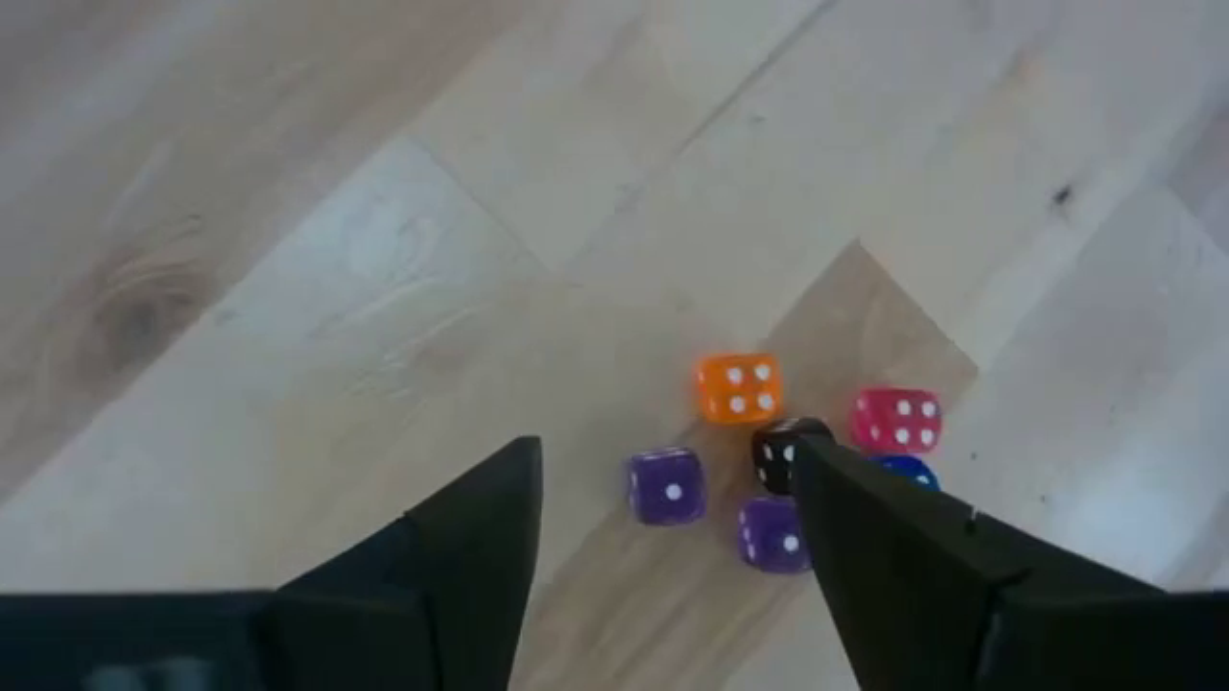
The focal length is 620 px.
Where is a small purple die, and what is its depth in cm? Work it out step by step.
Pixel: (663, 471)
Edge pixels: (662, 450), (671, 525)
Size in pixels = √((671 − 662)² + (525 − 450)²) = 76 px
Actual size ≈ 1.5 cm
Depth = focal length × actual size / size in pixels = 620 × 1.5 / 76 = 12.2 cm
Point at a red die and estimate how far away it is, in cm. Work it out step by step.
Pixel: (897, 415)
Edge pixels: (896, 388), (896, 452)
Size in pixels = 452 − 388 = 64 px
Actual size ≈ 1.4 cm
Depth = focal length × actual size / size in pixels = 620 × 1.4 / 64 = 13.6 cm
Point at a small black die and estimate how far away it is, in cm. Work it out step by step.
Pixel: (774, 440)
Edge pixels: (759, 479), (807, 417)
Size in pixels = √((807 − 759)² + (479 − 417)²) = 78 px
Actual size ≈ 1.7 cm
Depth = focal length × actual size / size in pixels = 620 × 1.7 / 78 = 13.5 cm
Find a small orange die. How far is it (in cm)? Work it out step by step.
Pixel: (736, 377)
Edge pixels: (698, 388), (780, 388)
Size in pixels = 780 − 698 = 82 px
Actual size ≈ 1.7 cm
Depth = focal length × actual size / size in pixels = 620 × 1.7 / 82 = 12.9 cm
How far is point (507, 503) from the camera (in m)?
0.08
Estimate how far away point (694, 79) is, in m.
0.14
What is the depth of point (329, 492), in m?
0.12
